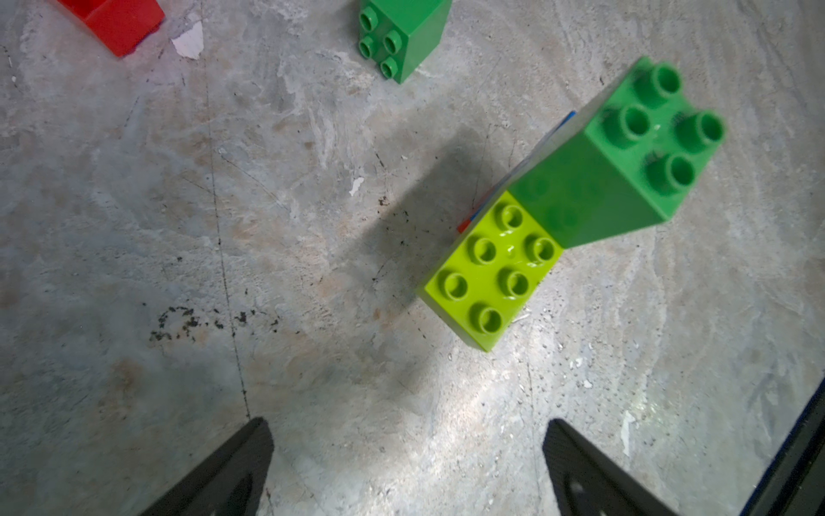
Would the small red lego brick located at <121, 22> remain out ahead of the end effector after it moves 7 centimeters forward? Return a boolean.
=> True
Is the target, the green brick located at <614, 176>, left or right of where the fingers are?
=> Right.
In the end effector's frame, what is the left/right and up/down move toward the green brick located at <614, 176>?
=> 5.3 centimeters right, 7.3 centimeters up.
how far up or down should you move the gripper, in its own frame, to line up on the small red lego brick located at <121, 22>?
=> 12.1 centimeters up.
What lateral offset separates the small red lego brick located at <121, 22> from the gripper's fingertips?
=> 13.4 centimeters left.
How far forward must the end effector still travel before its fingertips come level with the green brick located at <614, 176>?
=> 1.3 centimeters.
